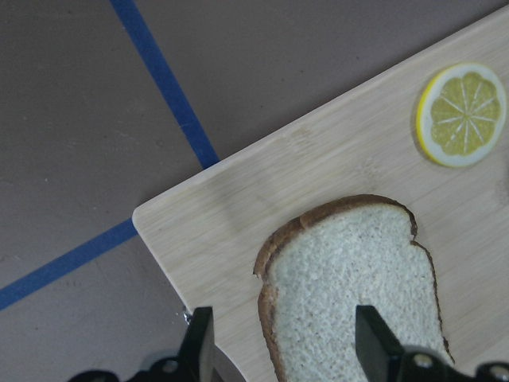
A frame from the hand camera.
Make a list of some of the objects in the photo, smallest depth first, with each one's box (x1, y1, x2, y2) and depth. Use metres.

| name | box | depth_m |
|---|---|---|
| wooden cutting board | [134, 7, 509, 382] | 0.192 |
| bread slice | [254, 195, 450, 382] | 0.199 |
| yellow lemon slice | [416, 63, 507, 167] | 0.207 |

